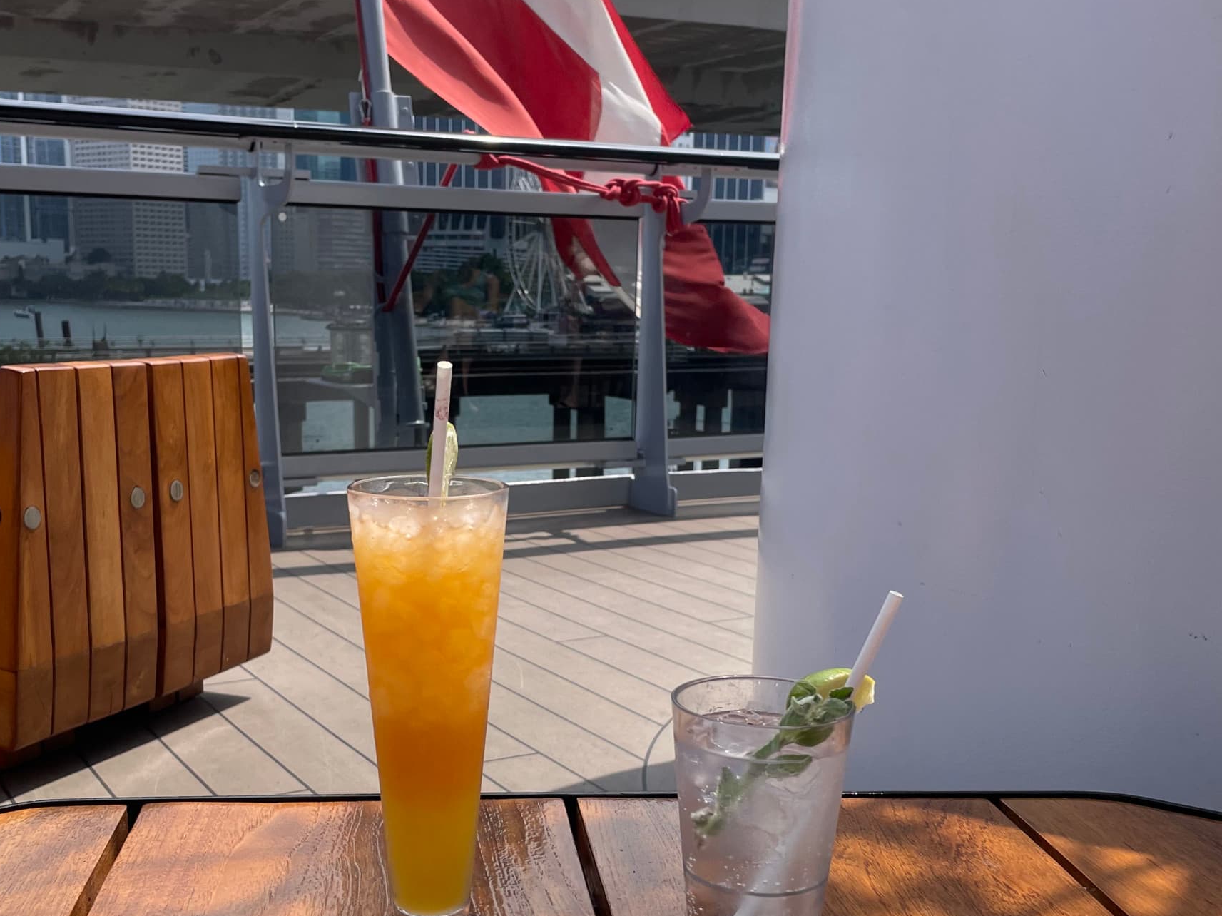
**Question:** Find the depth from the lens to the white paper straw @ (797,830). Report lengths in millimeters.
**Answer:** approx. 728 mm

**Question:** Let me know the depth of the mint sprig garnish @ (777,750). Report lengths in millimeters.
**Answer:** approx. 717 mm

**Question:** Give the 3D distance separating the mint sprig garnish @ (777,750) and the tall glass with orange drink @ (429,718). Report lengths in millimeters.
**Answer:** approx. 157 mm

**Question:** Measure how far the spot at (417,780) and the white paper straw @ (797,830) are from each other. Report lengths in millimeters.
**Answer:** approx. 168 mm

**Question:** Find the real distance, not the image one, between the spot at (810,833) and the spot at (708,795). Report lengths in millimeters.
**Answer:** approx. 45 mm

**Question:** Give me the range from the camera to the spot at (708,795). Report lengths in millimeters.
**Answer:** approx. 740 mm

